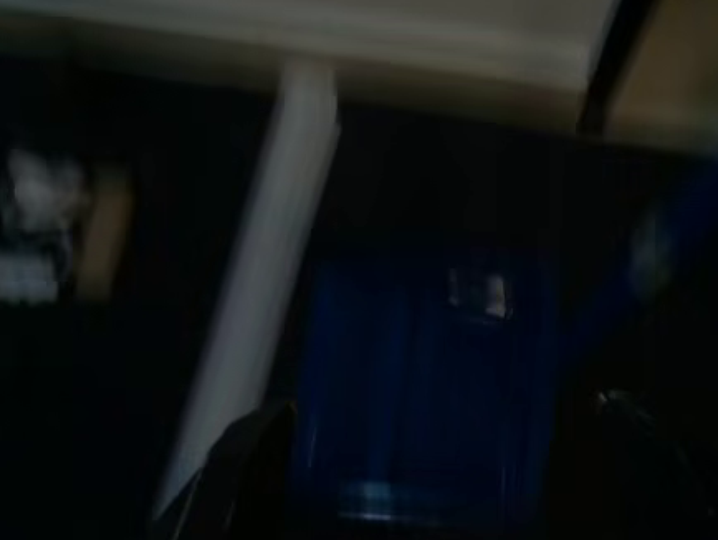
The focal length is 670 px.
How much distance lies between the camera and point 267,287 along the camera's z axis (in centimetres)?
71.4

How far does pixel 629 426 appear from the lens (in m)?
0.10

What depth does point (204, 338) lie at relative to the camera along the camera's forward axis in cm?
70.1

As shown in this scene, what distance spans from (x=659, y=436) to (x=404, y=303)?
0.60m

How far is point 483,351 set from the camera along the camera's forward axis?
66.4 centimetres

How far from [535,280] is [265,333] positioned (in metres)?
0.28

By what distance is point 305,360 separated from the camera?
2.239 ft

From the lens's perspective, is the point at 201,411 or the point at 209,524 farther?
the point at 201,411

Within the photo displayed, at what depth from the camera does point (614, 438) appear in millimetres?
102

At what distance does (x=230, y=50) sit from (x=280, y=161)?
0.14 m

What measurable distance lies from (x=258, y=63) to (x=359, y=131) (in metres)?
0.14

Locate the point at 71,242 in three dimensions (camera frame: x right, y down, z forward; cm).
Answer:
(-30.8, -2.8, 73.6)

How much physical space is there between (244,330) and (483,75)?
376mm

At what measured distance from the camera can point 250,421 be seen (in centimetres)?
9.8

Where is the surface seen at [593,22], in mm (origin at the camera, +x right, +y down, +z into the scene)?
(225, -237, 645)

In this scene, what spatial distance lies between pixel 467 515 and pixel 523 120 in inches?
16.98

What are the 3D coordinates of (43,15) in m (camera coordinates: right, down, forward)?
(-0.361, -0.290, 0.797)

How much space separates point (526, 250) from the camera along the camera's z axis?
0.70m

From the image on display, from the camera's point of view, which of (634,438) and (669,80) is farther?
(669,80)

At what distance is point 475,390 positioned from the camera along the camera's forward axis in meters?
0.65

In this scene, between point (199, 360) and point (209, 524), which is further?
point (199, 360)
